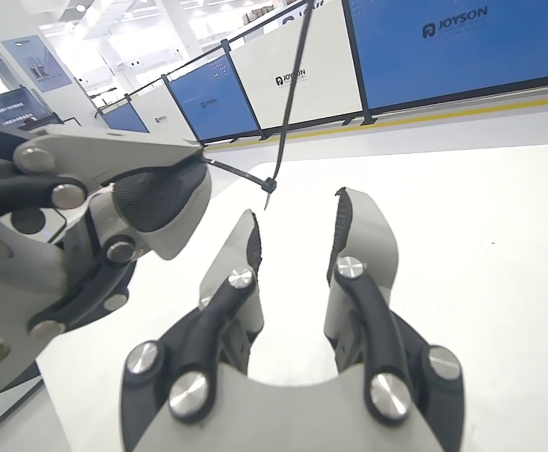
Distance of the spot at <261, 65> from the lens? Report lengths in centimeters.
Maybe 262.4 centimeters.

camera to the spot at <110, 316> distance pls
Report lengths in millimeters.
425 millimeters, roughly.

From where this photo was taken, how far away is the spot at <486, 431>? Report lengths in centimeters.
It's about 15.8 centimeters away.

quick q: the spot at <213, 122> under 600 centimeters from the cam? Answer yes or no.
yes

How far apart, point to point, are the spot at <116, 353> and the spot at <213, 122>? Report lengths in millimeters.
Approximately 3542 millimeters.

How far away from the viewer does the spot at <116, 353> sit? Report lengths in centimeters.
The spot at <116, 353> sits about 35.4 centimeters away.

